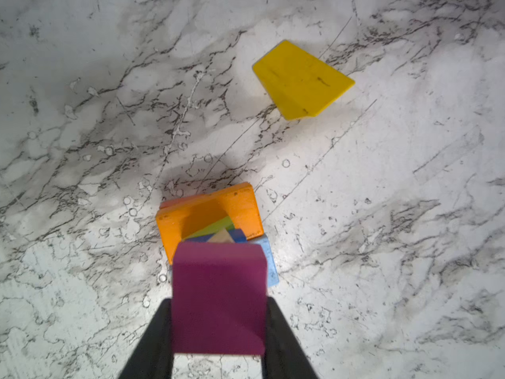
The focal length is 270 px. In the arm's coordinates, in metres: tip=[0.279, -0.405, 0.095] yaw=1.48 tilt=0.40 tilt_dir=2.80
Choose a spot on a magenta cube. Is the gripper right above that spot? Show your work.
Magenta cube: at (218, 301)
Where the gripper would land: (211, 316)
Gap right in the picture ≈ 0.001 m
Gap up in the picture ≈ 0.011 m
Picture right, in the arm's axes = (cos(yaw), sin(yaw)) = (cos(1.48), sin(1.48)) = (0.091, 0.996)
Picture up, in the arm's axes = (-sin(yaw), cos(yaw)) = (-0.996, 0.091)
Move = gap right * picture right + gap up * picture up = 0.001 * (0.091, 0.996) + 0.011 * (-0.996, 0.091) = (-0.011, 0.002) m
Target = tip + move = (0.279, -0.405) + (-0.011, 0.002) = (0.268, -0.403) m
Length of the move = sqrt((-0.011)^2 + 0.002^2) = 0.011 m
Lined up (within 0.02 m)? 0.011 < 0.02, so yes
